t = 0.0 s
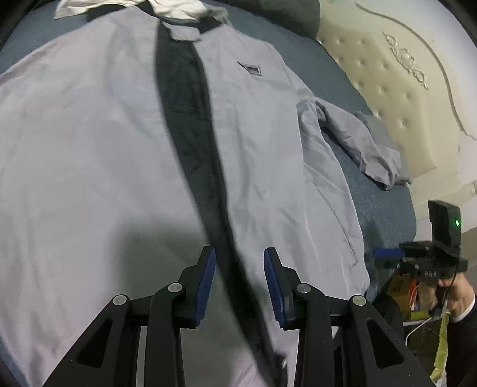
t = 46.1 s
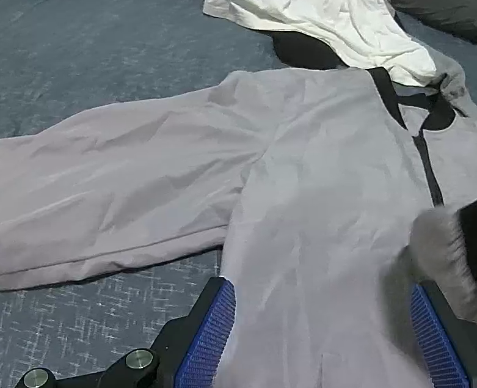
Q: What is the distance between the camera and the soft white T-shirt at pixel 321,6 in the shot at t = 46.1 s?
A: I'd say 0.620 meters.
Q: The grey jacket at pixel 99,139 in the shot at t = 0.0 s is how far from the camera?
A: The grey jacket at pixel 99,139 in the shot at t = 0.0 s sits about 0.133 meters away.
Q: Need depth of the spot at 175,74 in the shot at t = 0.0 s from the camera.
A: Its depth is about 0.208 meters.
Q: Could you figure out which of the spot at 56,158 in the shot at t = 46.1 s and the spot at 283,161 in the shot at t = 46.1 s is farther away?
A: The spot at 283,161 in the shot at t = 46.1 s is the more distant one.
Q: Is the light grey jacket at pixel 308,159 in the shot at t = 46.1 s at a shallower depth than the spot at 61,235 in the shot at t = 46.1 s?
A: No
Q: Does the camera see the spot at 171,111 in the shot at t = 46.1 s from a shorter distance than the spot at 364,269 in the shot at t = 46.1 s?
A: No
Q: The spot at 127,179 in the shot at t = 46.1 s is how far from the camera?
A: Somewhere near 0.315 meters.
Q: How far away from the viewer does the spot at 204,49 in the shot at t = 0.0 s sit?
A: 0.260 meters, roughly.
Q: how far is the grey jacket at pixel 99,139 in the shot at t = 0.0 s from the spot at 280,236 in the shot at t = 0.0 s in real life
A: They're about 0.205 meters apart.
